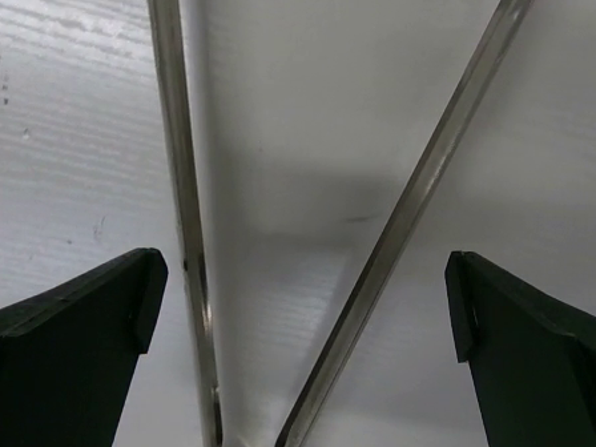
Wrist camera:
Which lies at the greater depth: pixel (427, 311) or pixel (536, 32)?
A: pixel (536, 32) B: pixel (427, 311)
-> B
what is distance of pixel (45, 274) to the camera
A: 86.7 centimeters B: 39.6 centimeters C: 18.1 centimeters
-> C
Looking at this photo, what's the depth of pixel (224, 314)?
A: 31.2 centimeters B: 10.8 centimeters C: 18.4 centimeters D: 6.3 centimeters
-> C
